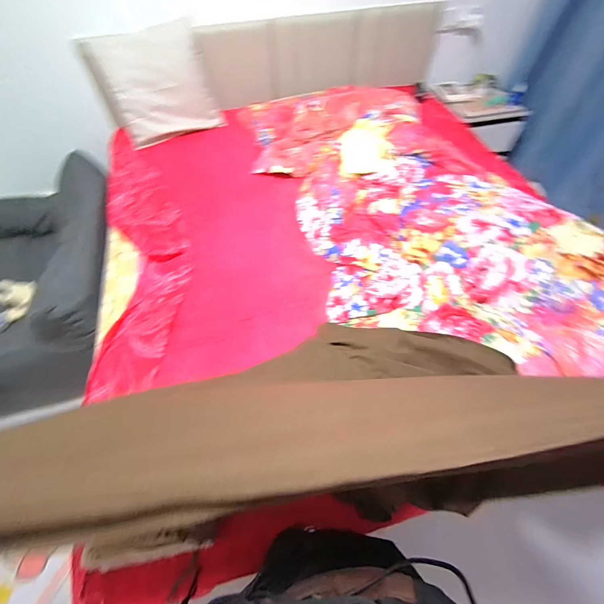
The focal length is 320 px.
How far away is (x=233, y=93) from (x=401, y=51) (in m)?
0.952

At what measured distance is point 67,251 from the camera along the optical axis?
124.2cm

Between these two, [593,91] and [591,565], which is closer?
[591,565]

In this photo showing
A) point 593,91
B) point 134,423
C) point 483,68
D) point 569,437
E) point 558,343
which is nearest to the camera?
point 569,437

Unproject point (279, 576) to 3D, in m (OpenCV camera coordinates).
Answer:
(-0.029, 0.350, 0.408)

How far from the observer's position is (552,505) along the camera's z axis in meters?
1.475

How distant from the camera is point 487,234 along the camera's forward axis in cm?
97.3

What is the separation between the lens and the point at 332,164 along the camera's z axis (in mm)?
1331

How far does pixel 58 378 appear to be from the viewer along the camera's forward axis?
3.715ft

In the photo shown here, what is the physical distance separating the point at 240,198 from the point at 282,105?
22.50 inches

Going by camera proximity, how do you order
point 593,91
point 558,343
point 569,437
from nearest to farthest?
point 569,437 < point 558,343 < point 593,91

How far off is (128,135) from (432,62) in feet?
5.524

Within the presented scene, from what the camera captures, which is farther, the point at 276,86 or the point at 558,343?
the point at 276,86

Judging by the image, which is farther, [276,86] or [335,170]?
[276,86]

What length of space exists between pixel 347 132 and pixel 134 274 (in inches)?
42.35

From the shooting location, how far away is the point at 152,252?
3.762 ft

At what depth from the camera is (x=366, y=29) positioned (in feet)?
5.295

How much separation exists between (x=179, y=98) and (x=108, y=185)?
542mm

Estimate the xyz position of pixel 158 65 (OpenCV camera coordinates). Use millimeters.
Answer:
(-623, -1030, 1392)

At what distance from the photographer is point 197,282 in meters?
1.108

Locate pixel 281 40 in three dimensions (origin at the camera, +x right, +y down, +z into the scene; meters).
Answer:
(-0.101, -1.268, 1.550)

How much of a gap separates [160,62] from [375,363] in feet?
5.100

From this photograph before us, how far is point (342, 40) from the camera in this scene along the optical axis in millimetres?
1606
